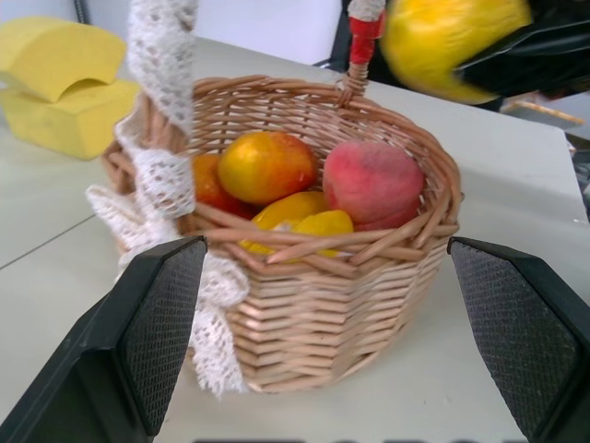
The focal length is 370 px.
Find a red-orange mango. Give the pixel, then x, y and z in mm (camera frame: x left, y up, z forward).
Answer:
(267, 164), at (18, 38, 239)

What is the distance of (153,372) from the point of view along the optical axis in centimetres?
6.9

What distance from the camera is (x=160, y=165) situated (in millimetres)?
121

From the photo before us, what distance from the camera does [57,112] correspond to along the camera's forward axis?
1.106 ft

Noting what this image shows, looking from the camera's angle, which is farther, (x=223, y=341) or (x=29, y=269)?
(x=29, y=269)

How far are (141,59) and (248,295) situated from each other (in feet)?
0.296

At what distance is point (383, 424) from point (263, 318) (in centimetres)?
9.2

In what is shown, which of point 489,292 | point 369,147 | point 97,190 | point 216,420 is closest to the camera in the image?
point 489,292

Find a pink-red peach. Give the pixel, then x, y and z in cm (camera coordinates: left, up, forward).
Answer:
(373, 182), at (-4.8, 2.5, 22.1)

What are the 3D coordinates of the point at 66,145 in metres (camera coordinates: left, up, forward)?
(0.225, 0.076, 0.356)

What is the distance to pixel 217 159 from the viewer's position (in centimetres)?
25.8

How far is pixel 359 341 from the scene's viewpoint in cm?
18.4

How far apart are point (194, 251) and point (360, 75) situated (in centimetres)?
21.6

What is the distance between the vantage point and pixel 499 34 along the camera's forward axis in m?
0.139

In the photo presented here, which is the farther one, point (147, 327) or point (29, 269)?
point (29, 269)

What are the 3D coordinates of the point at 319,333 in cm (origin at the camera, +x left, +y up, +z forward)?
(-1.1, -5.1, 16.7)

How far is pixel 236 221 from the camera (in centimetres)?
13.9

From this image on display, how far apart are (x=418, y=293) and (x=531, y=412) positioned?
0.130 m

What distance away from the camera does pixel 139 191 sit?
12.6cm
